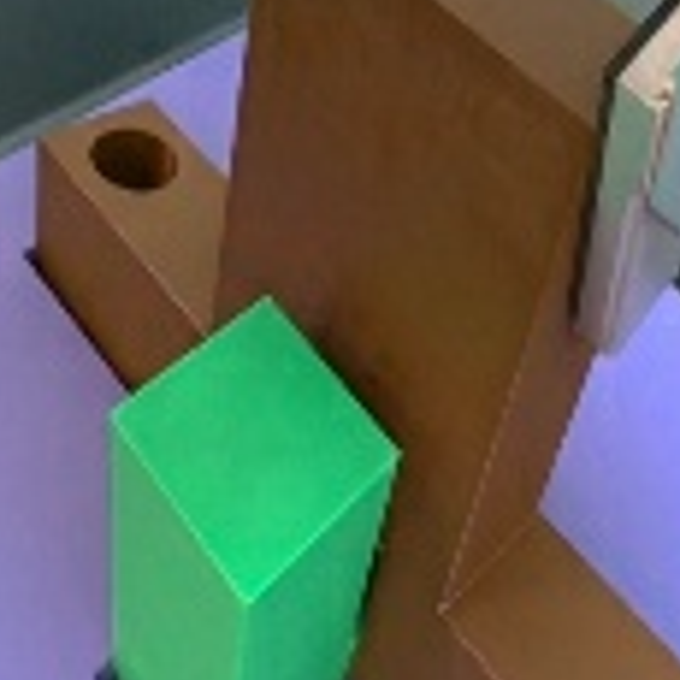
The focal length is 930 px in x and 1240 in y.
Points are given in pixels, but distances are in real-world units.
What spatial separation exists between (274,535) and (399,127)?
4.6 centimetres

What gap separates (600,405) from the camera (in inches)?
8.77

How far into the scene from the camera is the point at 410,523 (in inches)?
5.94

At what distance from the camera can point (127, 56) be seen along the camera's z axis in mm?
341

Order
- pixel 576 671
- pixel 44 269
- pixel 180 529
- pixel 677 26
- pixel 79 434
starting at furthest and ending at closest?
pixel 44 269 → pixel 79 434 → pixel 576 671 → pixel 180 529 → pixel 677 26

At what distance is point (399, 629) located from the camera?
161 millimetres

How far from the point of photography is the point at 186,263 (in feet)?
0.63

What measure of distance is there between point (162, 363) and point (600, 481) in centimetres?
10.0

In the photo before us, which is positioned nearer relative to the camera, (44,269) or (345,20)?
(345,20)

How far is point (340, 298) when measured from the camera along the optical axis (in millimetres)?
149

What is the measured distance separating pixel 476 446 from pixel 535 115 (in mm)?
40

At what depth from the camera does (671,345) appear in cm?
23.8

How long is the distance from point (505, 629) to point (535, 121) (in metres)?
0.07

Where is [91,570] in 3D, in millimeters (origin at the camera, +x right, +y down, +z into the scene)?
(-47, 33, 180)

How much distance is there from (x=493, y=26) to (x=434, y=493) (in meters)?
0.06

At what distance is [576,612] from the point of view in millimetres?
159

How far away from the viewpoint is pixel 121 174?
0.723ft

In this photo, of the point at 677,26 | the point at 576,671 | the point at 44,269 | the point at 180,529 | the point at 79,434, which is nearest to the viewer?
the point at 677,26

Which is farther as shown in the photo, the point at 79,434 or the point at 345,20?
the point at 79,434

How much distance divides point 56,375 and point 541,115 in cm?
12.6

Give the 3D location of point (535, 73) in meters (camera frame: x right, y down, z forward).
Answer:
(0.024, -0.025, 0.113)

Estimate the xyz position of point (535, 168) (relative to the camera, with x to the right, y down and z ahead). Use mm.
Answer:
(25, -16, 115)
